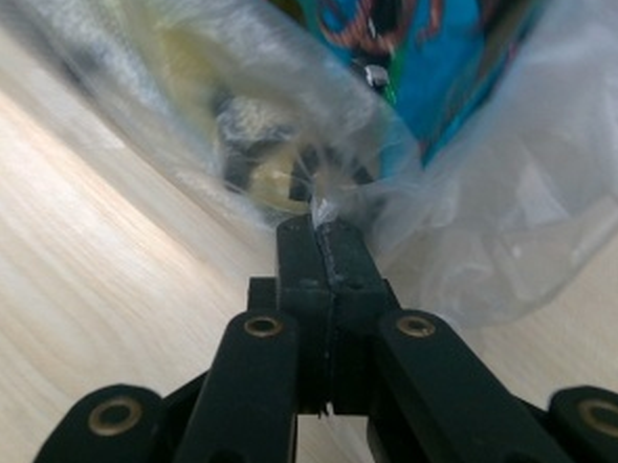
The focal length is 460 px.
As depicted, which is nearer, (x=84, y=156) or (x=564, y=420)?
(x=564, y=420)

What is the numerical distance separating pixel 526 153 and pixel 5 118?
157mm

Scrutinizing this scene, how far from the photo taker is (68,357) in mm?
132

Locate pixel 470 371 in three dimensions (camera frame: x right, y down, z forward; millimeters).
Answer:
(21, 19, 63)

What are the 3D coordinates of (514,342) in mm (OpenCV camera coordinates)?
(55, 30, 128)

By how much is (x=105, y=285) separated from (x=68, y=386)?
0.107 ft

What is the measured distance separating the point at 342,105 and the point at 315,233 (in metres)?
0.031

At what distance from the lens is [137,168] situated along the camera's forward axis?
0.134 metres

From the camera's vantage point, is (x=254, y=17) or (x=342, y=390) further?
(x=254, y=17)

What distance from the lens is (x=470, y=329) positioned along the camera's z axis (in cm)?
12.1

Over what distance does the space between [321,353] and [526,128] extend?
92 millimetres

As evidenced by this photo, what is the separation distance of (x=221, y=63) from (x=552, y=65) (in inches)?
3.59

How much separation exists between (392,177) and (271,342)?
0.184 ft

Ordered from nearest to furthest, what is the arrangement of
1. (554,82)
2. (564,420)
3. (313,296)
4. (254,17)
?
(564,420) → (313,296) → (254,17) → (554,82)

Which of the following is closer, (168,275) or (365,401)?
(365,401)

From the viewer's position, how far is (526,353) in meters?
0.128

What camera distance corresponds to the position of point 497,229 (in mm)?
126

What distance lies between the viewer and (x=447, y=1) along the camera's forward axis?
0.373 feet

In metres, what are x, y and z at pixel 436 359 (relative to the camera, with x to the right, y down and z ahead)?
(0.018, 0.018, 0.065)

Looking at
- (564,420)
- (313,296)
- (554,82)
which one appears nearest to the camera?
(564,420)

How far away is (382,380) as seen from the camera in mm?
74

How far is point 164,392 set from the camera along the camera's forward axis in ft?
0.428

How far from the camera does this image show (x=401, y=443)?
6.8cm
